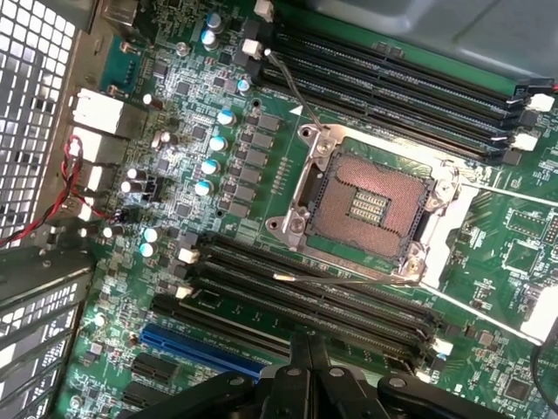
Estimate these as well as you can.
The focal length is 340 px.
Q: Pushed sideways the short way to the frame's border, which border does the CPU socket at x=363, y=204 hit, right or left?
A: Right
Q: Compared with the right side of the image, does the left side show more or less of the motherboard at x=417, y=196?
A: Less
